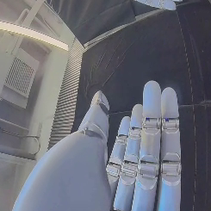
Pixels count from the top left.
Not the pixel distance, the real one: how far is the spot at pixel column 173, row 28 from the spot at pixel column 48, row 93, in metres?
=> 1.85
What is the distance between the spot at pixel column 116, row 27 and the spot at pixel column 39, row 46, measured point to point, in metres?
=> 1.88
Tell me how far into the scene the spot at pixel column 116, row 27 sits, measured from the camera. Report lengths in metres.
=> 1.24
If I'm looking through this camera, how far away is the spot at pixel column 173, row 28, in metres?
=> 0.85
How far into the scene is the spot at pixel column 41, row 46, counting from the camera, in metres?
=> 2.31
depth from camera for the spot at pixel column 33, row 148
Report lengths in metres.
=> 1.61
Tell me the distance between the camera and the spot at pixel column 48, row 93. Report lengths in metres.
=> 1.86
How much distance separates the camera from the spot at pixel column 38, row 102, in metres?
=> 1.98
